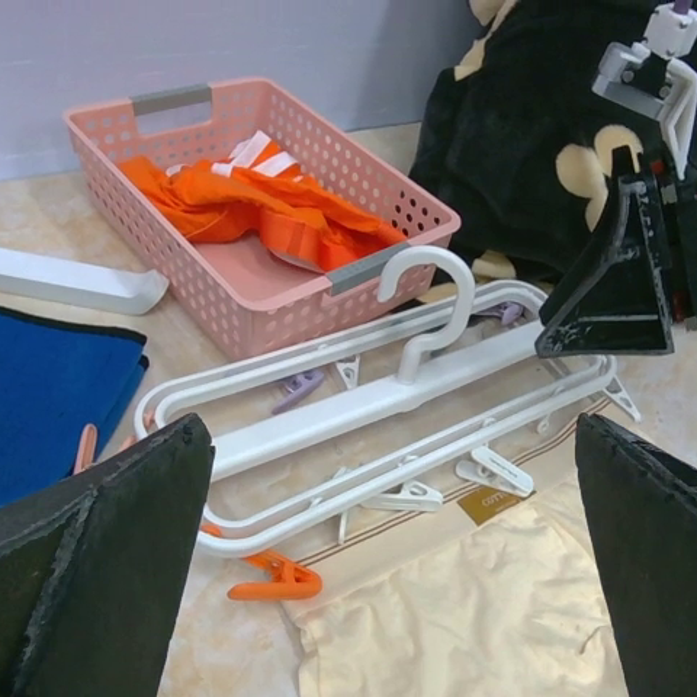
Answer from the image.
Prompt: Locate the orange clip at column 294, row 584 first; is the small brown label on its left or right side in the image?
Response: right

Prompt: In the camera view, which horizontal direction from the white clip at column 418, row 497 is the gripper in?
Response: left

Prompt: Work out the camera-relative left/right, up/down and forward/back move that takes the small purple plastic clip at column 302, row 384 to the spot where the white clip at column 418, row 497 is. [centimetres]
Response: 8.3 centimeters right; 7.4 centimeters down; 3.6 centimeters back

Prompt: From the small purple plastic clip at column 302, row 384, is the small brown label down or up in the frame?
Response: down

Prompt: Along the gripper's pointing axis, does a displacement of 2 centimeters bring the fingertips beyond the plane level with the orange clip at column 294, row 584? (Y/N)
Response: N

